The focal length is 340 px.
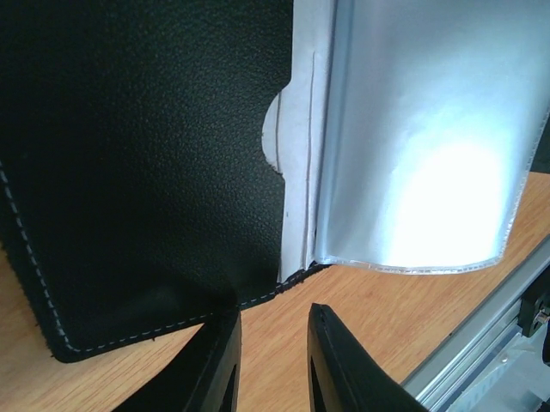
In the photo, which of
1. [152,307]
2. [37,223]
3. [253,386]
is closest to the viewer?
[37,223]

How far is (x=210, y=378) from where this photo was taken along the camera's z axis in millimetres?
63

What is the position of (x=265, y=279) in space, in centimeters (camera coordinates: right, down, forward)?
(-0.2, 2.2, 9.8)

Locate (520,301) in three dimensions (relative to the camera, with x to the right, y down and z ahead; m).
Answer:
(0.207, 0.082, 0.278)

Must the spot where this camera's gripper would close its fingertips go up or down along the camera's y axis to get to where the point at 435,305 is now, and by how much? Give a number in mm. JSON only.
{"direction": "down", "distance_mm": 25}

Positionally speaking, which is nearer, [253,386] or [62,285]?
[62,285]

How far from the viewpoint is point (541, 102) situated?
8.9 cm

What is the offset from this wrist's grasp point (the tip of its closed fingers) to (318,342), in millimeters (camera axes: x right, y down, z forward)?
(10, -3, -20)

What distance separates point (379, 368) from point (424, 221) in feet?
0.160

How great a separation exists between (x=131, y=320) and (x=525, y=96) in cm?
11.5

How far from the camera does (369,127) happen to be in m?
0.087

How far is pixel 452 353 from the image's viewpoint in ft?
0.806

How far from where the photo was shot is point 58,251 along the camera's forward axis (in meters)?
0.067

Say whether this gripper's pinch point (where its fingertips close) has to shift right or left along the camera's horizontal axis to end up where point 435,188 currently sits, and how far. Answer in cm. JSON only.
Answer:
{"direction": "right", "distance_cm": 4.4}

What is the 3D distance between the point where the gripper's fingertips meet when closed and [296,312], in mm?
32

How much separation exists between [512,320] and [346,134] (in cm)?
30.2

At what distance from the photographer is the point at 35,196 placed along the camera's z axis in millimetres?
61

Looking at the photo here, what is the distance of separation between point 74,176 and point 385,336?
0.165 meters

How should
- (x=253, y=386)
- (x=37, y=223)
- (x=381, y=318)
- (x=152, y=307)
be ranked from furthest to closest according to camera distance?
(x=381, y=318) → (x=253, y=386) → (x=152, y=307) → (x=37, y=223)

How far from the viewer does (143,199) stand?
0.233ft

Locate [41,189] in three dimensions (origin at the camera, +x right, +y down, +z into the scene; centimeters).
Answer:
(-4.2, -0.3, 6.1)

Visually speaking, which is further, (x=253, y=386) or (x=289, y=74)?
(x=253, y=386)

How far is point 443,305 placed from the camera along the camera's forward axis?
7.85 inches

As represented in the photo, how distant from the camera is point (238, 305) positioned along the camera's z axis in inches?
3.84

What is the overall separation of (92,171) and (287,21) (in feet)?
0.167

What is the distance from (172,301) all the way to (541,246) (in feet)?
0.973

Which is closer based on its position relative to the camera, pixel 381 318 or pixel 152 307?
pixel 152 307
